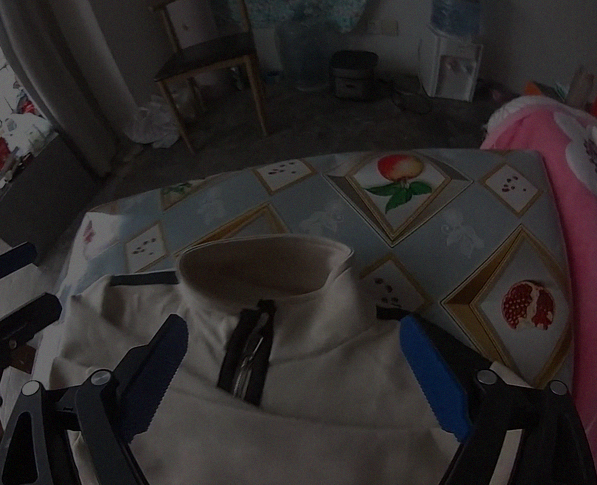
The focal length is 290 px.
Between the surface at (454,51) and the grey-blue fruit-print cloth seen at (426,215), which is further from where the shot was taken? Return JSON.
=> {"answer": "surface at (454,51)"}
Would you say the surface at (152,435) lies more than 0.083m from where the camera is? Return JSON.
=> {"answer": true}
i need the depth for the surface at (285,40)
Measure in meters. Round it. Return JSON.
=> {"answer_m": 1.16}
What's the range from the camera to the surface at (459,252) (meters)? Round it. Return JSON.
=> {"answer_m": 0.24}
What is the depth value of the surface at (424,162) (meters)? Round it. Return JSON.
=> {"answer_m": 0.31}
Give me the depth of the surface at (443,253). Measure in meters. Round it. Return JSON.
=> {"answer_m": 0.25}
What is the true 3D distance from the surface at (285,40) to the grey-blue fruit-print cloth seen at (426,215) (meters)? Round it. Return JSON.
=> {"answer_m": 1.33}
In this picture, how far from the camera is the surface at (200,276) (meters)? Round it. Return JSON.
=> {"answer_m": 0.25}
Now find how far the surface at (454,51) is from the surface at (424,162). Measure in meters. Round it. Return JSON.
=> {"answer_m": 1.21}
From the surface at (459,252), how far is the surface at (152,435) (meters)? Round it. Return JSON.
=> {"answer_m": 0.34}
